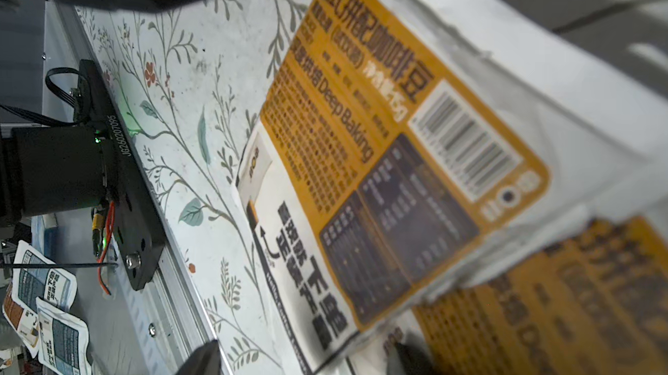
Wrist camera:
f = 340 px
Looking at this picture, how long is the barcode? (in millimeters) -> ~23mm
